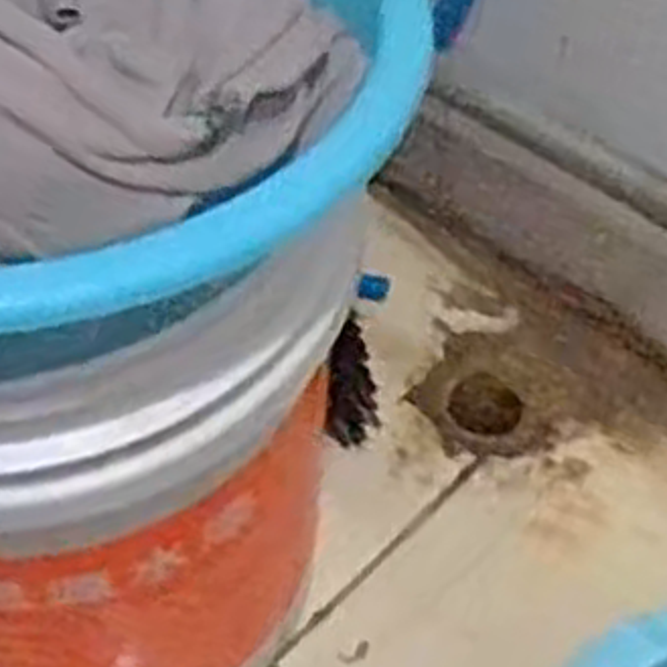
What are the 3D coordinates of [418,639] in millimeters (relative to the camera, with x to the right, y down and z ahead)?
(47, 171, 844)

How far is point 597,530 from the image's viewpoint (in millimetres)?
875

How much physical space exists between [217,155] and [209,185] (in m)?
0.01

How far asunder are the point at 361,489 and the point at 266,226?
44.9 centimetres

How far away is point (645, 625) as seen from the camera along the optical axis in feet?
2.20

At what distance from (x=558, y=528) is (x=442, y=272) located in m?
0.20

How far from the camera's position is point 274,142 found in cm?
47.5

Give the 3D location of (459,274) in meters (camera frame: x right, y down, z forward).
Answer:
(0.085, -0.041, 0.990)

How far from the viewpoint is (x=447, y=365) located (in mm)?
946

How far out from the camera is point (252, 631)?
2.646ft

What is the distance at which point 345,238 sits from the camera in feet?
1.87

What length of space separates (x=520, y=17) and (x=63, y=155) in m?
0.43

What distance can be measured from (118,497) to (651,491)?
1.394 ft

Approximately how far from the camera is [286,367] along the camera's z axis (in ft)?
1.87

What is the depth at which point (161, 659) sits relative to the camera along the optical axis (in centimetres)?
78.5

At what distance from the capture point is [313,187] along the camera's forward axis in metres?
0.46

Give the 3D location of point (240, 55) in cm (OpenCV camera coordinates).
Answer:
(-3.1, -9.3, 47.5)
